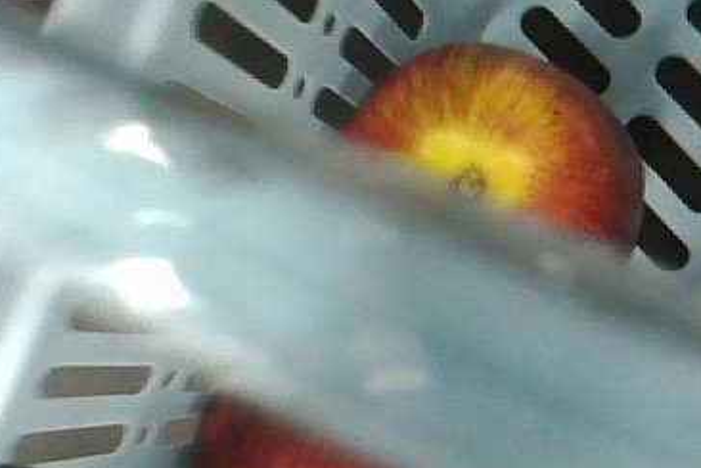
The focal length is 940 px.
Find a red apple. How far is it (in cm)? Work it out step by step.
Position in the image: (485, 116)
Edges: (388, 79), (642, 185)
Span in pixels = sqrt((642 - 388)^2 + (185 - 79)^2) = 275 px
Physical span ≈ 7.0 cm
Depth = focal length * physical span / span in pixels = 940 * 7.0 / 275 = 23.9 cm
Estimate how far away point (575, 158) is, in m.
0.23
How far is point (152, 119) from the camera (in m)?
0.09
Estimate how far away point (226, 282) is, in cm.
6.5
